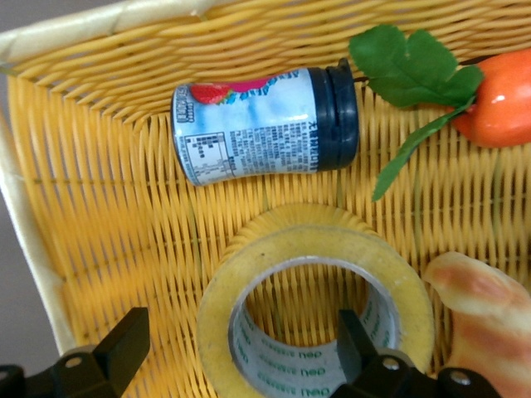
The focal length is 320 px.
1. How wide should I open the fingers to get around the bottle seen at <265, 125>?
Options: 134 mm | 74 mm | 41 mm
41 mm
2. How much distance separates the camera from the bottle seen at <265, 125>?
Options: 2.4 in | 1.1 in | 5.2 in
5.2 in
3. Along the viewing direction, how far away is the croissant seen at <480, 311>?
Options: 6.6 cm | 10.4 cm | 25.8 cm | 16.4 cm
16.4 cm
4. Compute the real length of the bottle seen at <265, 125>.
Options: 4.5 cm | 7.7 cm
7.7 cm
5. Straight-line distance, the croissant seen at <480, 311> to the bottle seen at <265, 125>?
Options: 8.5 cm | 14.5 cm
14.5 cm
